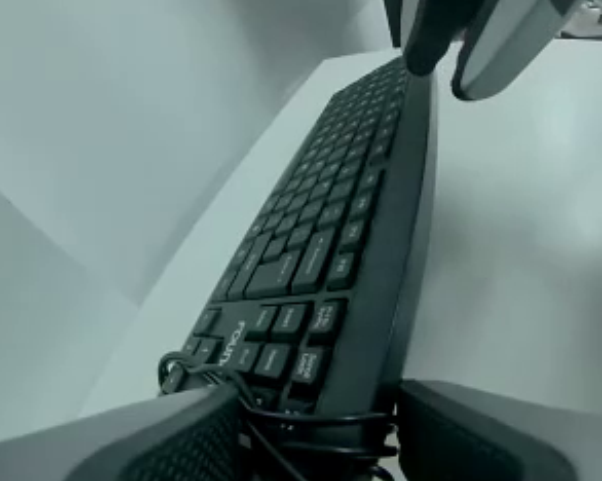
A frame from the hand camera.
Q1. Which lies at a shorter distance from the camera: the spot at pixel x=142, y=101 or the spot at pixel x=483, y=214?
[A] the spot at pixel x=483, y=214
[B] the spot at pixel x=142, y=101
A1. A

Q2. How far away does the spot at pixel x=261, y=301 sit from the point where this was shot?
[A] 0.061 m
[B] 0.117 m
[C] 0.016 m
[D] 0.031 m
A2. B

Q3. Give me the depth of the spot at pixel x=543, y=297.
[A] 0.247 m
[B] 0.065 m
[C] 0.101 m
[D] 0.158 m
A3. D

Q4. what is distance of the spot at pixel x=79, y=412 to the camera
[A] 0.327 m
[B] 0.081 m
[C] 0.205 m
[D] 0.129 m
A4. C

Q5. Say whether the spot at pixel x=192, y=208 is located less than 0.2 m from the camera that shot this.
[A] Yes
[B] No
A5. B

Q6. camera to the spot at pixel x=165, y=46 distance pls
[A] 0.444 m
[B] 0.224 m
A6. A

